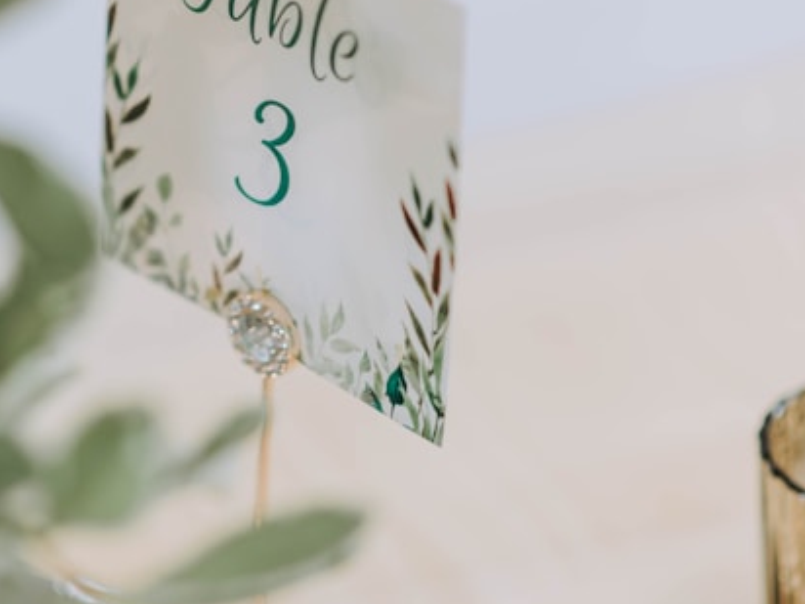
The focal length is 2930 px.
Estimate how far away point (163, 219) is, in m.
0.718
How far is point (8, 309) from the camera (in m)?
0.466
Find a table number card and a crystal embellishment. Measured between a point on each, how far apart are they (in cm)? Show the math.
Table number card: pixel (288, 135), depth ≈ 67.6 cm
Crystal embellishment: pixel (262, 333), depth ≈ 70.0 cm
Gap in the image plane ≈ 4.7 cm
Depth gap = 70.0 − 67.6 = 2.4 cm
Distance = √(gap in the image plane² + depth gap²) = √(4.7² + 2.4²) = 5.3 cm
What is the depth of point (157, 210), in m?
0.720
